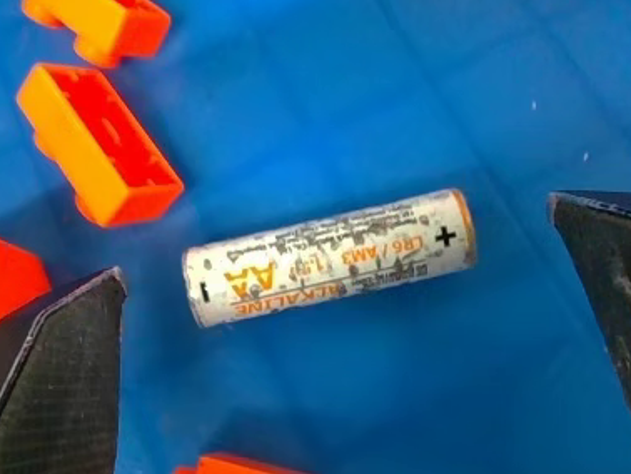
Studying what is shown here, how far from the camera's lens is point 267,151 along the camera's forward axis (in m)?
0.126

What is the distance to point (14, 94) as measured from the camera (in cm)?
12.9

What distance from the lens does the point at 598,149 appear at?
0.407ft

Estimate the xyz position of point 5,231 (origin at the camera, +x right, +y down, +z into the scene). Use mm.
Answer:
(-59, -1, 122)

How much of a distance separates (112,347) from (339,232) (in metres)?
0.040

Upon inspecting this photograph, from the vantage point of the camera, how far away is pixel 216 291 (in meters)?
0.106

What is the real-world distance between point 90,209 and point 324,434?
5.5 cm

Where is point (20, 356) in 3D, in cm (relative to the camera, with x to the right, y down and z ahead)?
(-3.3, 1.3, 7.1)

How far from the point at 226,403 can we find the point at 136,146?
4.8 cm

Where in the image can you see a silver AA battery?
[329, 257]

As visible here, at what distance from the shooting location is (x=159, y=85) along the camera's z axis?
0.129 metres

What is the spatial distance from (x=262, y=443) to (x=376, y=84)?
70mm

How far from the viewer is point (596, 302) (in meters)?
0.097

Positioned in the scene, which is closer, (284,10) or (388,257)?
(388,257)

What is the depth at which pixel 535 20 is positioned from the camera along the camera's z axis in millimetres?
131

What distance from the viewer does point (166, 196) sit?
0.385 feet
